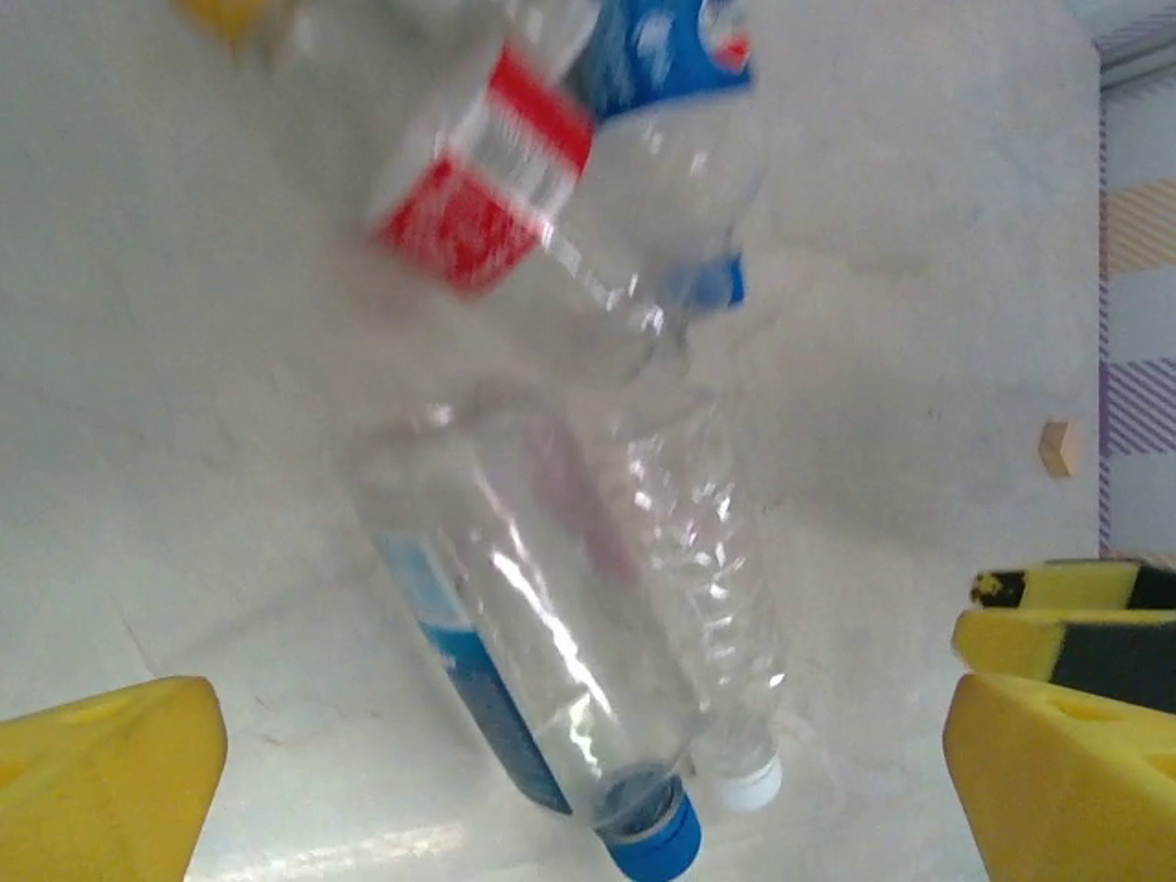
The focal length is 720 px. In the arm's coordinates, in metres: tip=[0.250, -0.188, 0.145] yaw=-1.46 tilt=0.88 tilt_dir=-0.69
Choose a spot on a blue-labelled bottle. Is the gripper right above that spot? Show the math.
Blue-labelled bottle: pixel (662, 63)
Going straight down, the gripper lands at: (264, 622)
Gap right in the picture ≈ 0.093 m
Gap up in the picture ≈ 0.166 m
Picture right, in the arm's axes = (cos(yaw), sin(yaw)) = (cos(-1.46), sin(-1.46)) = (0.111, -0.994)
Picture up, in the arm's axes = (-sin(yaw), cos(yaw)) = (0.994, 0.111)
Move = gap right · picture right + gap up · picture up = 0.093 · (0.111, -0.994) + 0.166 · (0.994, 0.111) = (0.175, -0.074) m
New position = tip + move = (0.250, -0.188) + (0.175, -0.074) = (0.425, -0.262) m
Distance to move = √(0.175² + (-0.074)²) = 0.190 m
Lined up (within 0.02 m)? 0.190 ≥ 0.02, so no
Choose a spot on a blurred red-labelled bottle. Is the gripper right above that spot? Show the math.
Blurred red-labelled bottle: pixel (487, 175)
Going straight down, the gripper lands at: (264, 622)
Gap right in the picture ≈ 0.026 m
Gap up in the picture ≈ 0.106 m
Picture right, in the arm's axes = (cos(yaw), sin(yaw)) = (cos(-1.46), sin(-1.46)) = (0.111, -0.994)
Picture up, in the arm's axes = (-sin(yaw), cos(yaw)) = (0.994, 0.111)
Move = gap right · picture right + gap up · picture up = 0.026 · (0.111, -0.994) + 0.106 · (0.994, 0.111) = (0.108, -0.014) m
New position = tip + move = (0.250, -0.188) + (0.108, -0.014) = (0.358, -0.202) m
Distance to move = √(0.108² + (-0.014)²) = 0.109 m
Lined up (within 0.02 m)? 0.109 ≥ 0.02, so no
